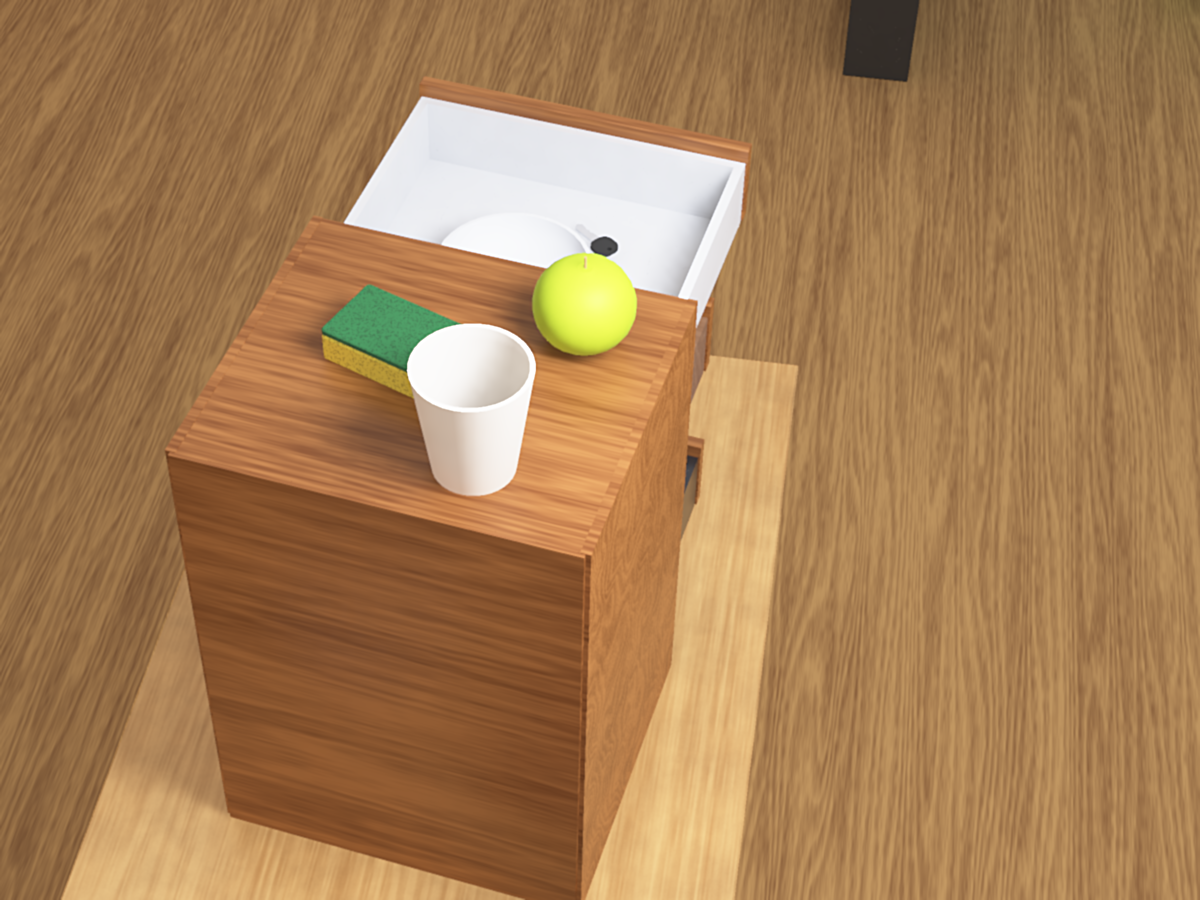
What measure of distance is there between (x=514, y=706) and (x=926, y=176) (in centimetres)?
230.5

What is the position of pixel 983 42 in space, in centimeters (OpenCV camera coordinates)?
(72.0, -76.5, 406.6)

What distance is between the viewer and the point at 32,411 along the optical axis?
332.7 centimetres

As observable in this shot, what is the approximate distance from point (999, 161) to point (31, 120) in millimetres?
1712

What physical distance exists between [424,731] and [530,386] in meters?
0.360

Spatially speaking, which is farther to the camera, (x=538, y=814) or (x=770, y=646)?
(x=770, y=646)

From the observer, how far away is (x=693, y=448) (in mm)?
1999

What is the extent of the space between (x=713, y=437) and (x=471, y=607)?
2.298ft

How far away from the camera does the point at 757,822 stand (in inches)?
111.35

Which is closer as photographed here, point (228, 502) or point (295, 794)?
point (228, 502)

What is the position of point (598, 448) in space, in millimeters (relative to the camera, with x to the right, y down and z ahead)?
(-1, -1, 1599)

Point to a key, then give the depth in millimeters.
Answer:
(598, 242), 1891 millimeters

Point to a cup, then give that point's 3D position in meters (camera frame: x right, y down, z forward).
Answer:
(472,382), at (-0.093, -0.049, 1.573)

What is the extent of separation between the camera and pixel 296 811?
187.3 cm

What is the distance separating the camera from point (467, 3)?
13.509ft

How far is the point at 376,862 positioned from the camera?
188.3cm

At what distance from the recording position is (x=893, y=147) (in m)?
3.836

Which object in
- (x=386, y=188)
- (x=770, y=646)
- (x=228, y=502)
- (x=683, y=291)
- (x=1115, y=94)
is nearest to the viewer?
(x=228, y=502)

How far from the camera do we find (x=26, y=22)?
13.262 feet
